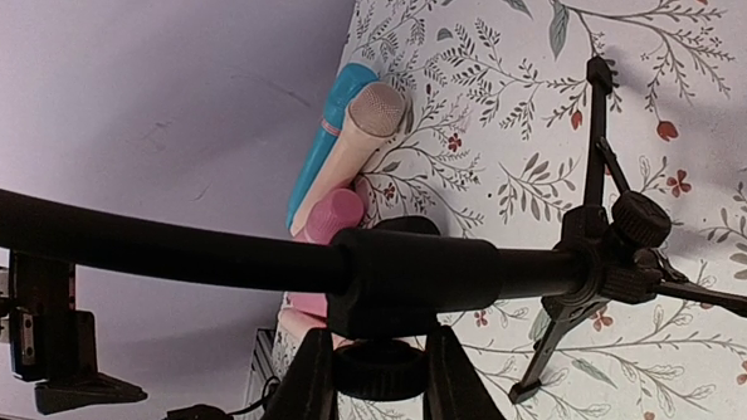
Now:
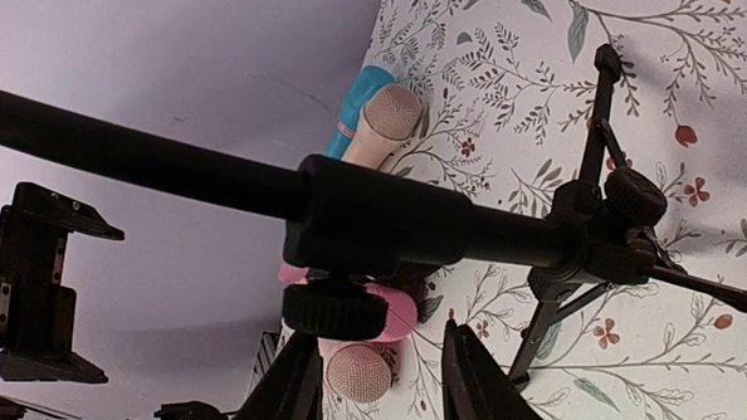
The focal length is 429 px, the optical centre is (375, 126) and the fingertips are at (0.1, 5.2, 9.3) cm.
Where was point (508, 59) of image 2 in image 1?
[490, 56]
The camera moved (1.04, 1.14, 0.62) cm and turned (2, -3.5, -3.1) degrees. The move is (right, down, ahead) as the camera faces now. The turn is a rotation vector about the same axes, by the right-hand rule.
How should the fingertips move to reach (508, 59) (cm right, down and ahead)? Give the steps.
In image 1: (490, 56)
Lens distortion: small
Without the rotation = (490, 56) rotated by (-2, 3.5, 3.1) degrees = (521, 77)
Parallax in y = 77 - 59 = 18 px
Pixels from centre = 77 - 126 = -49 px
Depth = (focal length × move down - pixels from centre × move ahead) / parallax = (429 × 1.14 - (-49) × 0.62) / 18 = (489.06 - (-30.38)) / 18 = 519.44 / 18 = 28.9 cm
Right of the camera ≈ 9.3 cm
Down from the camera ≈ -4.6 cm
Offset = (right, down, depth) - fingertips = (9.3, -4.6, 28.9) - (0.1, 5.2, 9.3) = (9.2, -9.8, 19.6) cm
Is that point where the fingertips would close? no
